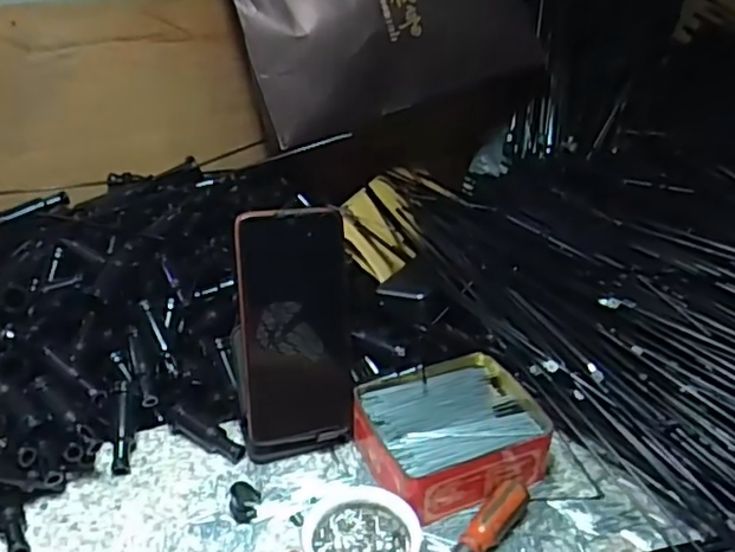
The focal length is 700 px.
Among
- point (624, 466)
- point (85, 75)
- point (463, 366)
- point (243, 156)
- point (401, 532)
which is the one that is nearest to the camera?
point (401, 532)

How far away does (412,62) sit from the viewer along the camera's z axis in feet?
2.164

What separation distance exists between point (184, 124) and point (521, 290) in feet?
1.218

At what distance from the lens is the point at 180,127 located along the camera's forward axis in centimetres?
70.0

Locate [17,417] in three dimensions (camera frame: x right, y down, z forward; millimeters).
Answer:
(-239, 96, 477)

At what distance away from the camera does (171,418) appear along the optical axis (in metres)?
0.545

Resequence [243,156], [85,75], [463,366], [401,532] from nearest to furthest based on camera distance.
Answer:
[401,532]
[463,366]
[85,75]
[243,156]

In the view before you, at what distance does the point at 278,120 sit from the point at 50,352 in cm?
27.4

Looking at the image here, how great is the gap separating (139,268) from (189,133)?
178 mm

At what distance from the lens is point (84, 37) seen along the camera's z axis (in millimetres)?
631

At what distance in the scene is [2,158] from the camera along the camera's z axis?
2.119 ft

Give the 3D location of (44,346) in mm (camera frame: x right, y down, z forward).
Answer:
(-245, 53, 531)

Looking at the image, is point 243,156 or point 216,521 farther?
point 243,156

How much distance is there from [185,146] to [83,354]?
253 millimetres

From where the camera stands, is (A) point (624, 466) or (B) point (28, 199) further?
(B) point (28, 199)

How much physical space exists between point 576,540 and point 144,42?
22.20 inches

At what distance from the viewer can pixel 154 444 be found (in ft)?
1.779

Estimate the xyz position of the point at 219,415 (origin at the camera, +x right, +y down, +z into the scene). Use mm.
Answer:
(-119, 112, 563)

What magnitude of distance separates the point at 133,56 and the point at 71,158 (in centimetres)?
11.4

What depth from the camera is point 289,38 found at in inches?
24.15

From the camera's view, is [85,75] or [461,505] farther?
[85,75]

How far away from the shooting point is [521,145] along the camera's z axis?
2.526 feet

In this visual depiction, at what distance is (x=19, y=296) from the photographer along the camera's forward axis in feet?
1.837
